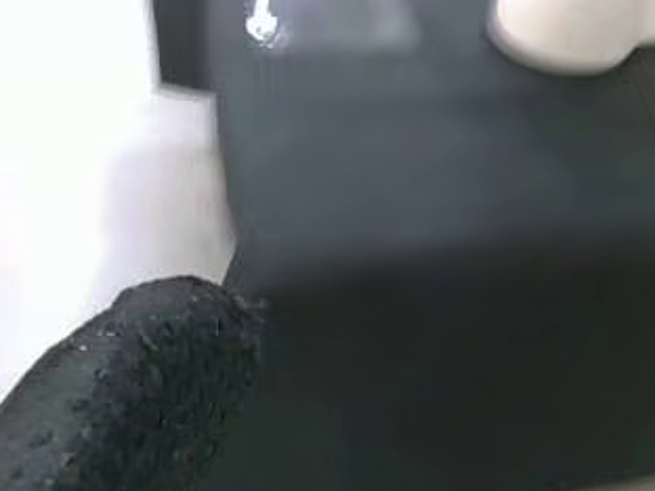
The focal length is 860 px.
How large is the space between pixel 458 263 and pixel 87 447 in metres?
0.164

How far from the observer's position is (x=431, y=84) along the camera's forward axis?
0.280 metres

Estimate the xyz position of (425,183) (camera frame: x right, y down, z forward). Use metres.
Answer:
(0.028, -0.018, 0.243)

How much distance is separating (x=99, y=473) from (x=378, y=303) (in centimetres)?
15.5

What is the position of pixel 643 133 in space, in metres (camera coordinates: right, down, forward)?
(0.101, -0.036, 0.263)

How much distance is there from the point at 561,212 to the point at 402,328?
57 millimetres

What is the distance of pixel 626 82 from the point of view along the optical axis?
28.1cm

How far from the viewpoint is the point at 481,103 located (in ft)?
0.894

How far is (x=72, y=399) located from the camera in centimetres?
7.2

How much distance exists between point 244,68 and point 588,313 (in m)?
0.135

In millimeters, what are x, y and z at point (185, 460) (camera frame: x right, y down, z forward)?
(-13, 21, 84)

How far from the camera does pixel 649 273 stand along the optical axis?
0.231m

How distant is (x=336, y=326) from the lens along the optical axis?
8.79 inches

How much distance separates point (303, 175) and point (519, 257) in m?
0.065

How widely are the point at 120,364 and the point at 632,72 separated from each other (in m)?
0.252

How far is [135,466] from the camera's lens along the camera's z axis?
0.243 ft

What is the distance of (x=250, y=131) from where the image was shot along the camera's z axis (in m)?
0.256

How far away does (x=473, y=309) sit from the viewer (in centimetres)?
22.9
